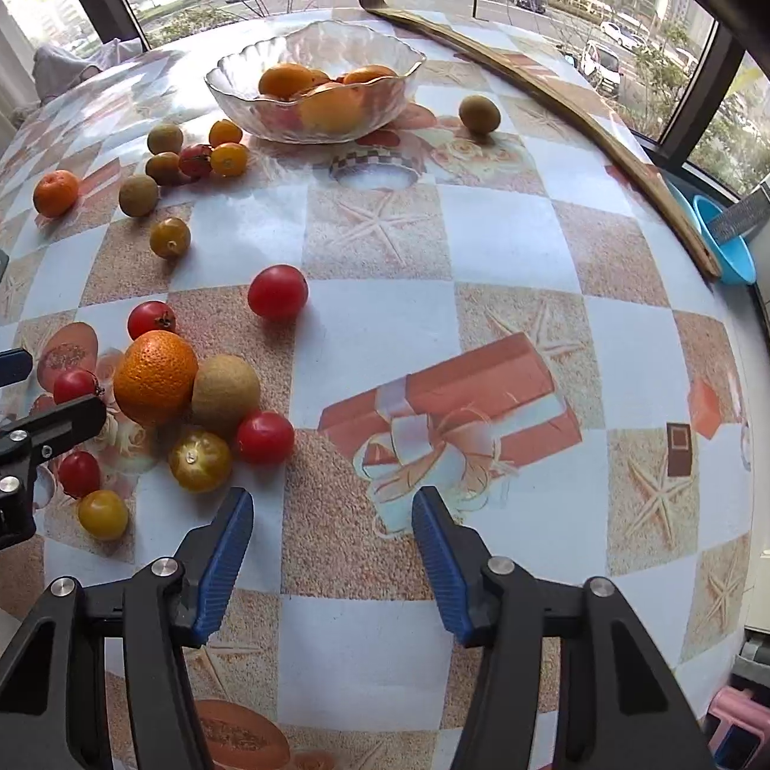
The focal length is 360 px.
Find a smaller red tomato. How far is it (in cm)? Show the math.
Position in the image: (266, 434)
Edges: (236, 438), (294, 438)
Apparent span = 294 − 236 = 58 px
True span ≈ 1.9 cm
Depth = focal length × true span / apparent span = 360 × 1.9 / 58 = 11.8 cm
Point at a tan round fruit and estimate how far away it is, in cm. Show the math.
Position in the image: (226, 391)
Edges: (221, 434), (231, 355)
Apparent span = √((231 − 221)² + (434 − 355)²) = 80 px
True span ≈ 2.8 cm
Depth = focal length × true span / apparent span = 360 × 2.8 / 80 = 12.6 cm
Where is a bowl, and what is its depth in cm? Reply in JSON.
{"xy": [345, 113], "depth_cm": 13.7}
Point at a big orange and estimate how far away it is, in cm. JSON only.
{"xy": [154, 378], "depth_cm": 11.6}
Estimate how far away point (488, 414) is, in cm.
12.9
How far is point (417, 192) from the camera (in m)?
0.16
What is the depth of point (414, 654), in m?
0.11
